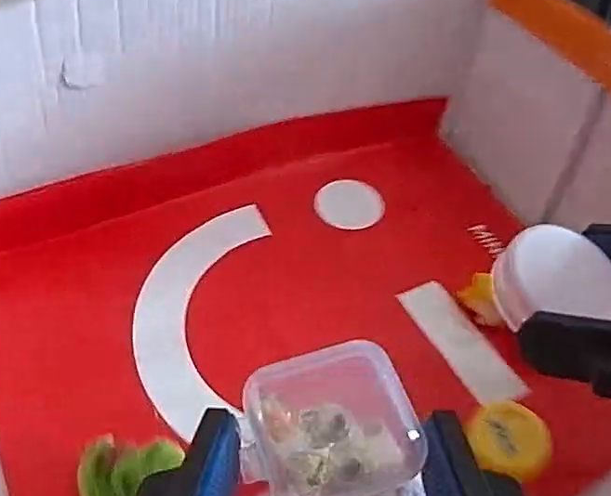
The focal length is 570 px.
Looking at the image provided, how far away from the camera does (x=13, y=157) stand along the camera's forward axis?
0.208m

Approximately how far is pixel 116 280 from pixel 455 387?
0.143 meters

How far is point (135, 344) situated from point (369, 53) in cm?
16.9

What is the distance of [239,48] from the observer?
231 mm

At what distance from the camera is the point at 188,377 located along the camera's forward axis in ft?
0.662

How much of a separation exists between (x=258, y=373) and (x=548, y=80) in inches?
8.15

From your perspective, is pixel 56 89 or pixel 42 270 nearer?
pixel 56 89

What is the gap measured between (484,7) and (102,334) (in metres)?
0.237

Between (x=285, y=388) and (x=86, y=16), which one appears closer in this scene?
(x=285, y=388)

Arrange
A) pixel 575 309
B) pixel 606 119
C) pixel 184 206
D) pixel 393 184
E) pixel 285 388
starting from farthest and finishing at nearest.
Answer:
1. pixel 393 184
2. pixel 184 206
3. pixel 606 119
4. pixel 575 309
5. pixel 285 388

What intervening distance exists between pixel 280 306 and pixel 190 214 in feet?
0.210

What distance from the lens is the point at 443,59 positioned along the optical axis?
0.281 metres

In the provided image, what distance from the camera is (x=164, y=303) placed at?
0.223 m

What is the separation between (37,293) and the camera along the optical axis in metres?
0.219

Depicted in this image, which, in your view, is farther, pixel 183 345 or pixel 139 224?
pixel 139 224

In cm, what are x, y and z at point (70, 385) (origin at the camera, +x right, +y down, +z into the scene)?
(-8.7, 4.9, 19.3)

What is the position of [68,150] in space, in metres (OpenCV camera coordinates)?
(-0.099, -0.042, 0.221)

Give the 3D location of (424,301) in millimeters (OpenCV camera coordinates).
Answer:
(51, 23, 238)

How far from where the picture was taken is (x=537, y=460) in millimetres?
172

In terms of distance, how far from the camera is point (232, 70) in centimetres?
23.7

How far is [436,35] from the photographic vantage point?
0.268 m

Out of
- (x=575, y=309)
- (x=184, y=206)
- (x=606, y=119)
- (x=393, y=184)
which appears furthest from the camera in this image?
(x=393, y=184)

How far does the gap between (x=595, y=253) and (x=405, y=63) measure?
0.156 metres
